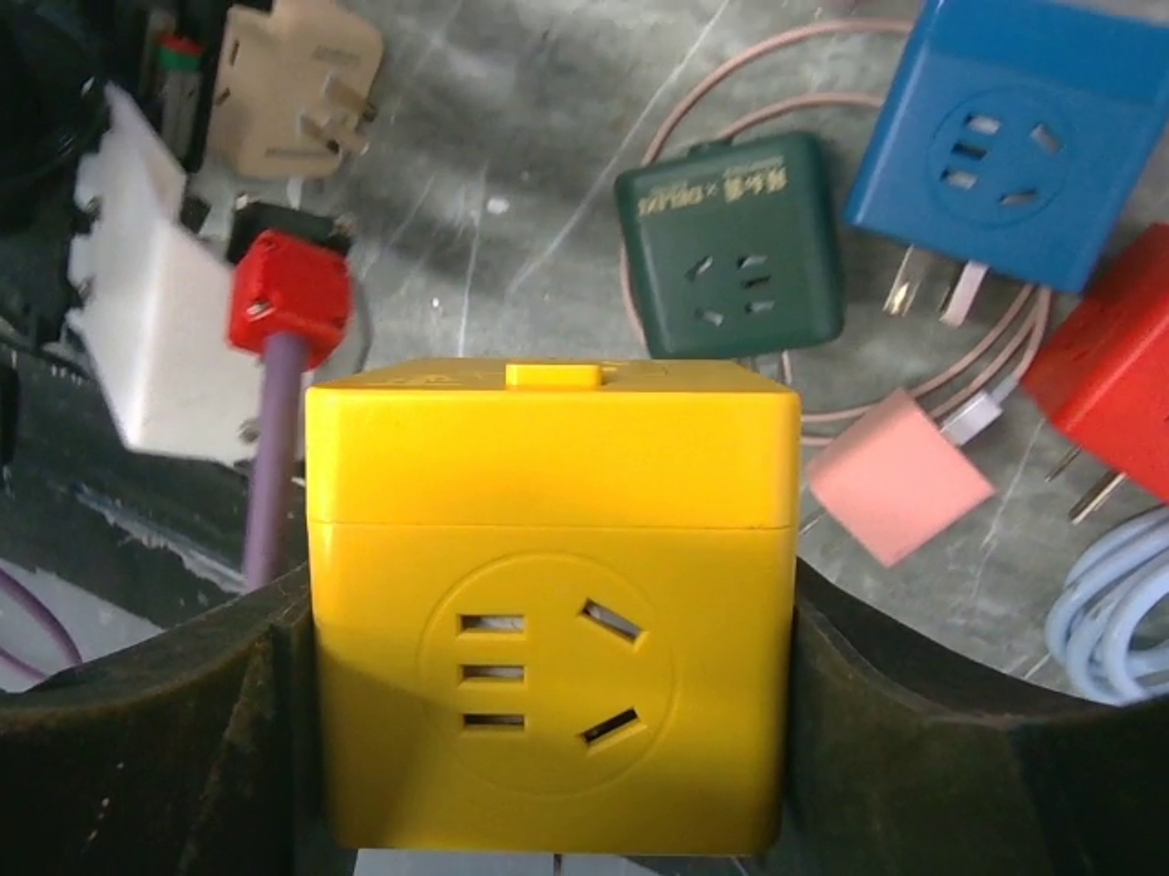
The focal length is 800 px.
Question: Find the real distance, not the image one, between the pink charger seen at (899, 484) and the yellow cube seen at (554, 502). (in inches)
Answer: 7.2 in

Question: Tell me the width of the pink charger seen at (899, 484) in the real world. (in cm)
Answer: 4.1 cm

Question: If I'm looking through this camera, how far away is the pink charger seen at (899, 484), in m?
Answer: 0.245 m

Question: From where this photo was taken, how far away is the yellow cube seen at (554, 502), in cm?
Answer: 9.2 cm

